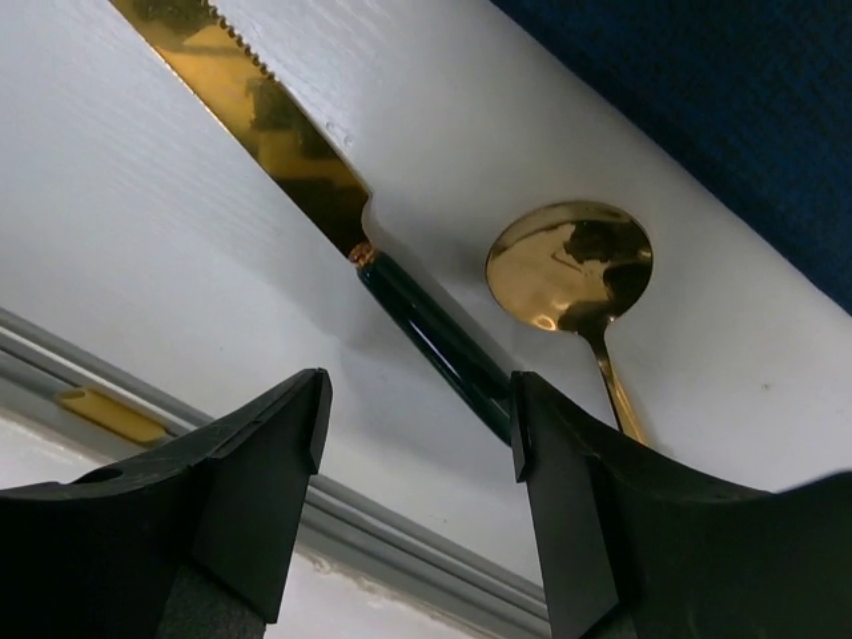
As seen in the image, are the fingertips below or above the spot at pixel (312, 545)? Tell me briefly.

The fingertips appear above the spot at pixel (312, 545) in the image.

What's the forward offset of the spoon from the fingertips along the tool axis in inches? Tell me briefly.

About 0.5 inches along the axis.

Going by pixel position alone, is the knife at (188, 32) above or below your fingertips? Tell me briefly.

The knife at (188, 32) appears above the fingertips in the photo.

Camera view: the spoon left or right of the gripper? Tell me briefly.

right

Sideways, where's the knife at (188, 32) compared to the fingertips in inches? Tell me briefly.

My estimate is 1.9 inches left.

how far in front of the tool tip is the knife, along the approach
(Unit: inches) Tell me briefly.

1.5 inches from the fingertips.

